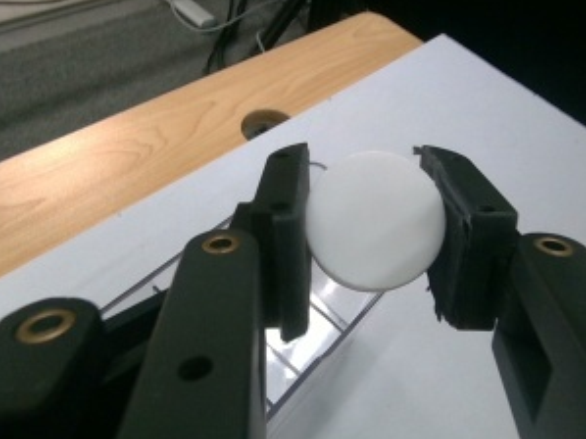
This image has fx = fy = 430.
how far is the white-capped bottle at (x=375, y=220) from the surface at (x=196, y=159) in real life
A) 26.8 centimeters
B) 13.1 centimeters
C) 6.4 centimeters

A

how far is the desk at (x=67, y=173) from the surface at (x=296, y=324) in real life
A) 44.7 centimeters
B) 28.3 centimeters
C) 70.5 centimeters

B

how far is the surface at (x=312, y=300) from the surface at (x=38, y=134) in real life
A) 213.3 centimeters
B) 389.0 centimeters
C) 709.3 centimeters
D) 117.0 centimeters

D

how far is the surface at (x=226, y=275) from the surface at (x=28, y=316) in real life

2.9 centimeters

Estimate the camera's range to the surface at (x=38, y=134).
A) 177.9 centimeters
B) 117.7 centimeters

B

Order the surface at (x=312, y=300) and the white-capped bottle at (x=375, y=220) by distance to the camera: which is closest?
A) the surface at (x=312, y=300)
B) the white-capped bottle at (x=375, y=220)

B

